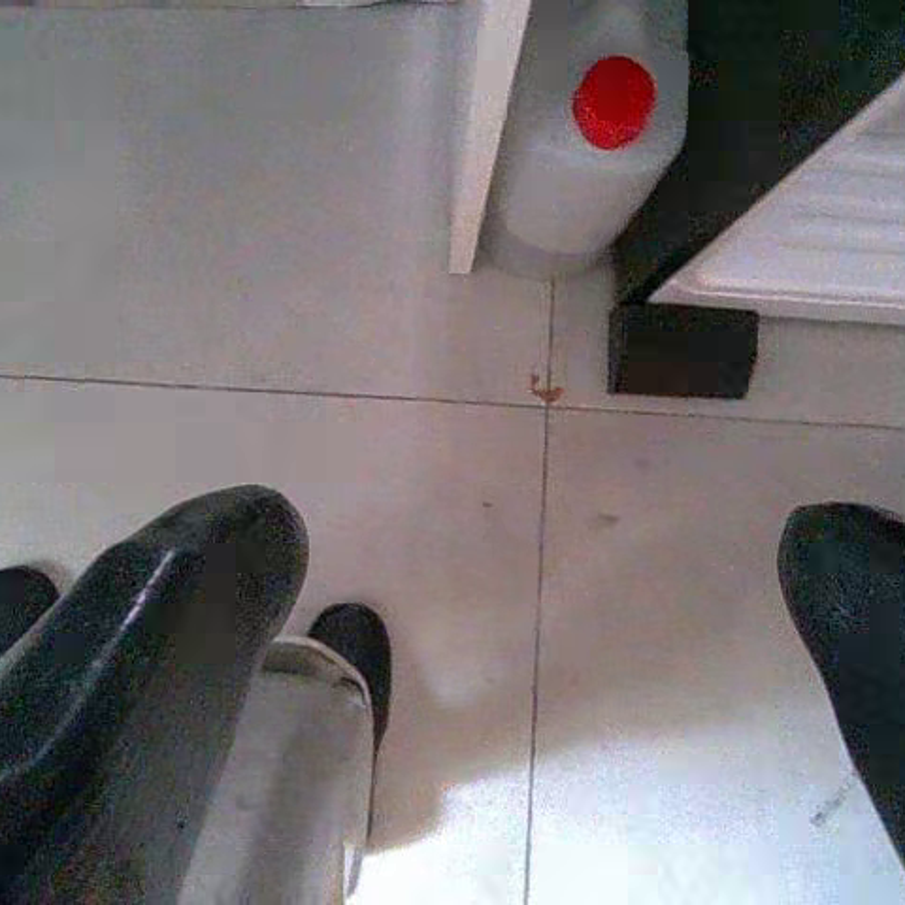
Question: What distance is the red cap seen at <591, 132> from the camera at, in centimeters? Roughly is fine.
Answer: 41

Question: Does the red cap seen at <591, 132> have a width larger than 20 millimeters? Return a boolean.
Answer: true

